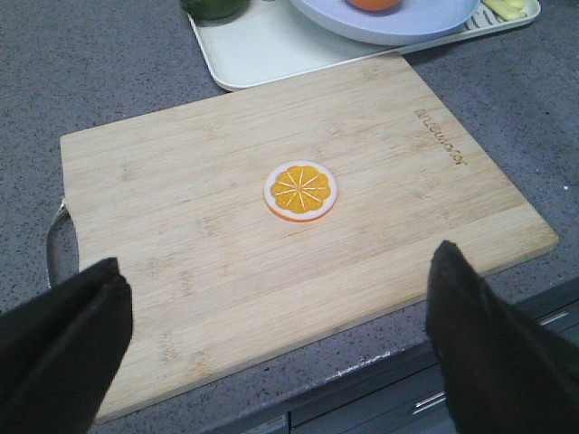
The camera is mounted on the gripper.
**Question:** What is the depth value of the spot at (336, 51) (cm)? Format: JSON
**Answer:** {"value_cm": 47.5}

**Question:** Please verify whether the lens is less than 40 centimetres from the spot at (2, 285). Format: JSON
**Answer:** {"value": true}

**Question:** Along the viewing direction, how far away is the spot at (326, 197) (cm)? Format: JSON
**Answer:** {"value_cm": 34.0}

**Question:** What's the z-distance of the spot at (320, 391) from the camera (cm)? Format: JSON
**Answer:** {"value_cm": 28.2}

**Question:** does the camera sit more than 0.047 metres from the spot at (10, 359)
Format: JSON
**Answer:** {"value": true}

